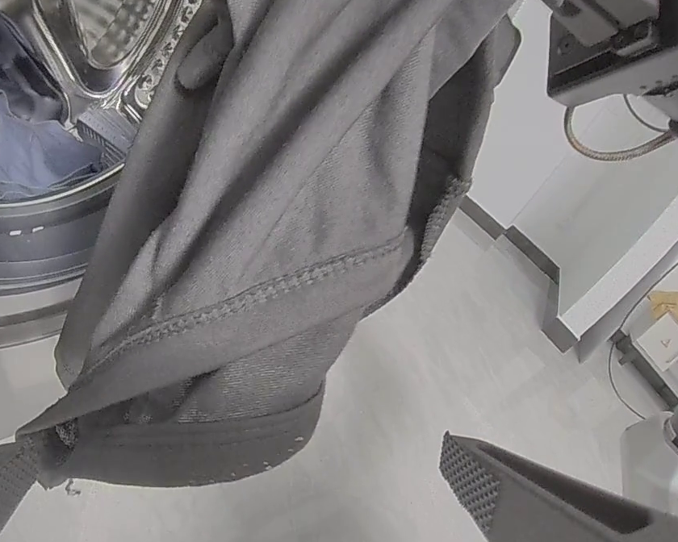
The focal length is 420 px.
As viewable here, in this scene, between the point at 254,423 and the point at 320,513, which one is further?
the point at 320,513

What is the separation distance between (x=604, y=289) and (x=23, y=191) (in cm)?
193.0

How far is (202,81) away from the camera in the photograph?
0.118 m

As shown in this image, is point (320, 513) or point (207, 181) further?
point (320, 513)

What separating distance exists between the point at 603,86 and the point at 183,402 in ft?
0.674

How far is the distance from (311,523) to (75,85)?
71.7cm

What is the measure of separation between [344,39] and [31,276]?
0.278 m

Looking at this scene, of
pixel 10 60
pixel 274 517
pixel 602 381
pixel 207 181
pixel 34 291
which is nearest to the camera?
pixel 207 181

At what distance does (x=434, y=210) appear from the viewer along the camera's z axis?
0.161 meters

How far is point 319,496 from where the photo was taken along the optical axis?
63.3cm

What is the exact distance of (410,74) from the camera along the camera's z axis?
10.8 centimetres

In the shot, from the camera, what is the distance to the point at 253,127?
0.327ft

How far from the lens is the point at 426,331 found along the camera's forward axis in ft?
4.013

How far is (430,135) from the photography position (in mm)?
158

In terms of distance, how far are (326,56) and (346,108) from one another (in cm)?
1.7

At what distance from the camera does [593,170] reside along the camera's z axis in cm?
223.5

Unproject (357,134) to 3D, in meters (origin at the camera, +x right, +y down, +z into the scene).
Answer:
(0.006, -0.036, 0.109)

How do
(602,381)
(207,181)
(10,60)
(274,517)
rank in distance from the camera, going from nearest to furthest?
(207,181) → (10,60) → (274,517) → (602,381)

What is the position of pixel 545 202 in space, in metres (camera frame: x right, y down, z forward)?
(1.229, -0.381, 2.422)

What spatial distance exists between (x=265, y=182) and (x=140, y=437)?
0.076 metres

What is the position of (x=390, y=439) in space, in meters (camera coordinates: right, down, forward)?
(0.110, 0.332, 0.819)

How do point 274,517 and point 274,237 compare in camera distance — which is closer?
point 274,237

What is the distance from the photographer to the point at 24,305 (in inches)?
10.39
